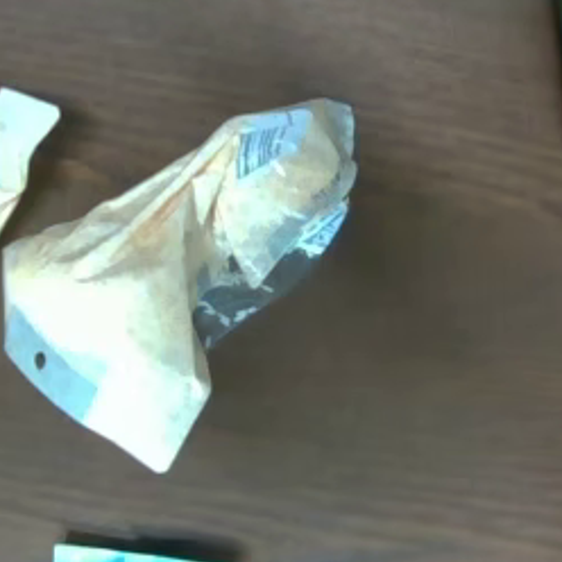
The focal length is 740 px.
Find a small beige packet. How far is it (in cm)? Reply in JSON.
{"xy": [132, 284], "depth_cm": 31.5}
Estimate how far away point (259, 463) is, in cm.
35.5
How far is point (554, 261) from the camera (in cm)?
40.3
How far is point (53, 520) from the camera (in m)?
0.338
